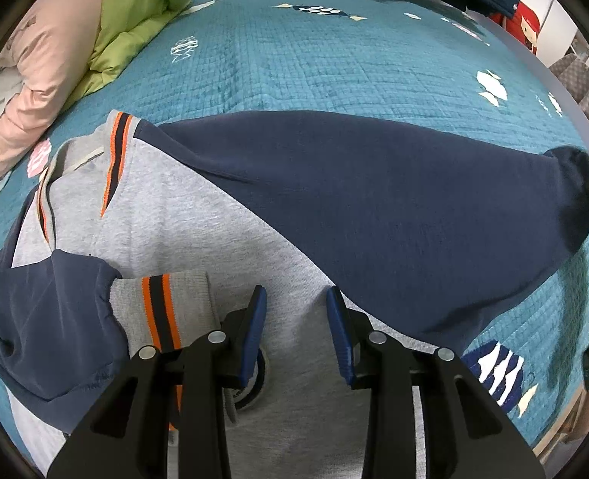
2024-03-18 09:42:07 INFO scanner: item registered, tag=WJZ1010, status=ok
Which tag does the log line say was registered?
The registered tag is WJZ1010.
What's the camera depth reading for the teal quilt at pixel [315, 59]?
Looks like 19.2 centimetres.
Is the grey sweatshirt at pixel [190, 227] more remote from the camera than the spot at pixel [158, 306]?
yes
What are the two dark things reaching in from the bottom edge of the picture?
Black gripper fingers
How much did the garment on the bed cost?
I can't tell what it cost from the photo.
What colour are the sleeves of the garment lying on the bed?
The sleeves are dark navy blue.
